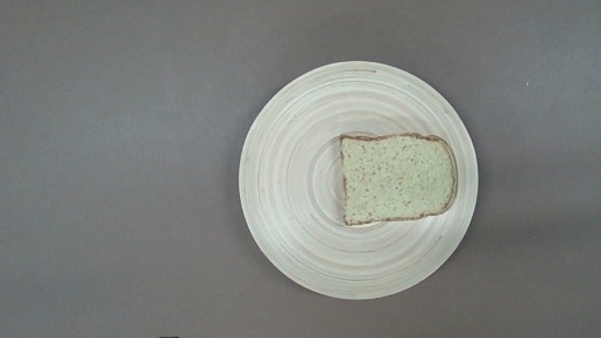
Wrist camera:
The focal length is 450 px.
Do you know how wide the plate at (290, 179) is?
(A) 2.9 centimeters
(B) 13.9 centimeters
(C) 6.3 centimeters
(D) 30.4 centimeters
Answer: D
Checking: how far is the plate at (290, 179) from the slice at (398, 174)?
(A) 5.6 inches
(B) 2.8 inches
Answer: A
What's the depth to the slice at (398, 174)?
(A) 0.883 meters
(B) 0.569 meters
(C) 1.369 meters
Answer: B
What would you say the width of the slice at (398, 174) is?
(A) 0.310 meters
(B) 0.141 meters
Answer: B
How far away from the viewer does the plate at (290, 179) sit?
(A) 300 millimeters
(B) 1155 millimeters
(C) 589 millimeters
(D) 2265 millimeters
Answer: C
